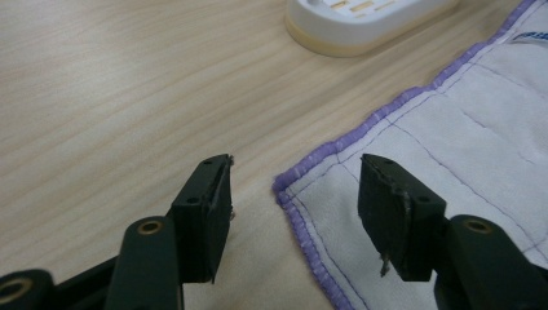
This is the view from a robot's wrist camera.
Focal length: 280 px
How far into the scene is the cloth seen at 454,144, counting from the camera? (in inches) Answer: It's about 6.0 inches away.
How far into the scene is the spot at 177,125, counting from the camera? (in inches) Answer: It's about 5.7 inches away.
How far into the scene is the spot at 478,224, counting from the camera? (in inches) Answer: It's about 2.5 inches away.
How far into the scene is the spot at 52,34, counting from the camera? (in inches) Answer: It's about 6.7 inches away.
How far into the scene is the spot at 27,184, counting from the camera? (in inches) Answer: It's about 4.8 inches away.
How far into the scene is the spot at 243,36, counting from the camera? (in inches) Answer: It's about 7.3 inches away.
